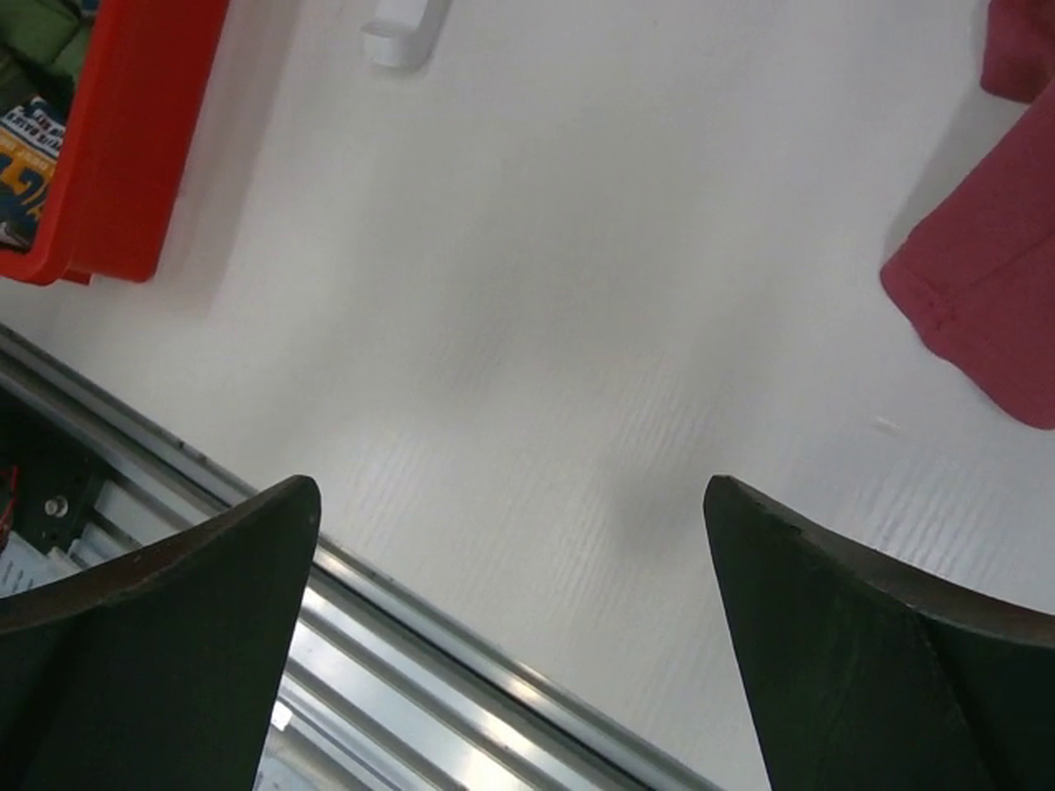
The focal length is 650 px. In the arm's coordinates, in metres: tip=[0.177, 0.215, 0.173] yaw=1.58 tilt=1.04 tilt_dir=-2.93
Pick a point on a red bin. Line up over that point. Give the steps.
Red bin: pixel (137, 102)
Spot straight below the gripper: (626, 489)
Gap right in the picture ~ -0.265 m
Gap up in the picture ~ 0.215 m
Picture right, in the arm's axes = (cos(yaw), sin(yaw)) = (cos(1.58), sin(1.58)) = (-0.009, 1.000)
Picture up, in the arm's axes = (-sin(yaw), cos(yaw)) = (-1.000, -0.009)
Move = gap right * picture right + gap up * picture up = -0.265 * (-0.009, 1.000) + 0.215 * (-1.000, -0.009) = (-0.213, -0.267) m
New position = tip + move = (0.177, 0.215) + (-0.213, -0.267) = (-0.036, -0.052) m
Distance to move = sqrt((-0.213)**2 + (-0.267)**2) = 0.342 m
Lined up to begin with (within 0.02 m)? 0.342 >= 0.02, so no
